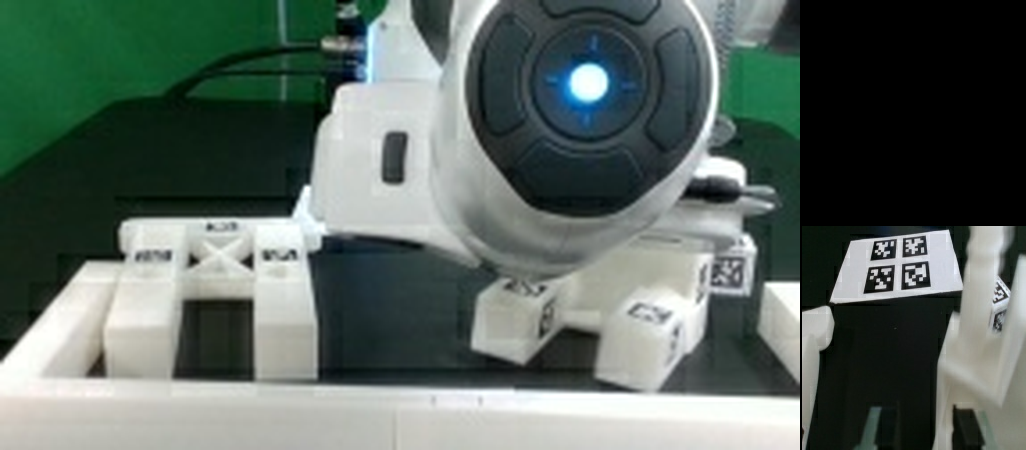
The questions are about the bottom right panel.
Q1. From where this photo was taken, how far away is the marker board @ [897, 266] in inches? Just the number.
A1. 11.4

Q2. If you measured from the camera, how much farther would the point at [818, 279] be than the point at [866, 302] in inches? Just the number.
A2. 1.5

Q3. camera to the point at [845, 236] distance pls
Report lengths in inches. Just the number.
A3. 14.3

Q4. Does the point at [892, 278] or the point at [881, 361] sit farther from the camera?
A4. point at [892, 278]

Q5. What's the distance to the point at [803, 345] from the camera position in inches? Just the number.
A5. 6.6

Q6. Depth of the point at [814, 356] from the viewer in inches? Just the number.
A6. 7.1

Q7. How far do you reckon the marker board @ [897, 266] is from the point at [892, 278] in inches? Just the number.
A7. 1.0

Q8. Estimate the real-world distance between the point at [845, 236] and the point at [881, 361]. Report lengths in inches. Just the number.
A8. 10.0

